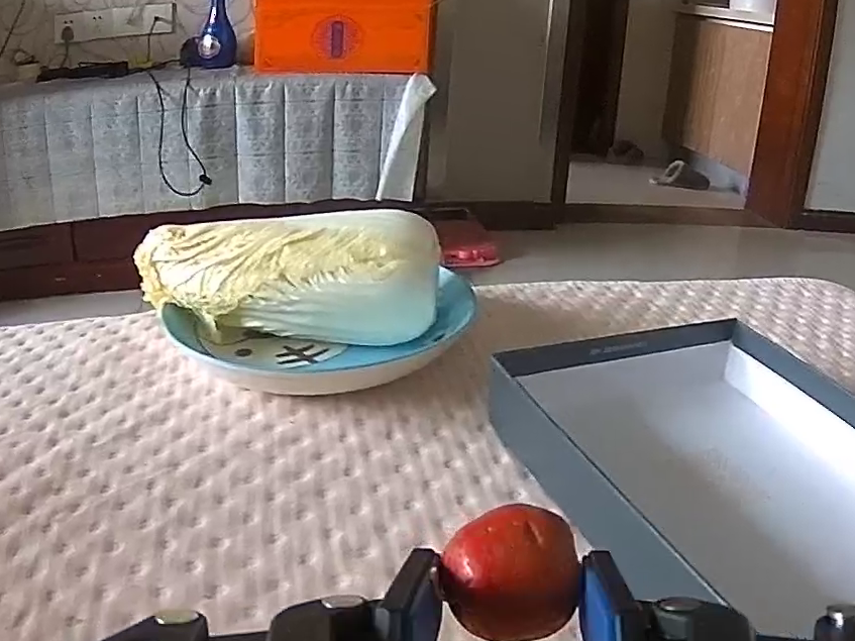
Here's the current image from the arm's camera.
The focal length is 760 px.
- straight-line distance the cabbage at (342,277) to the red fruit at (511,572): 32 cm
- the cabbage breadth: 7 cm
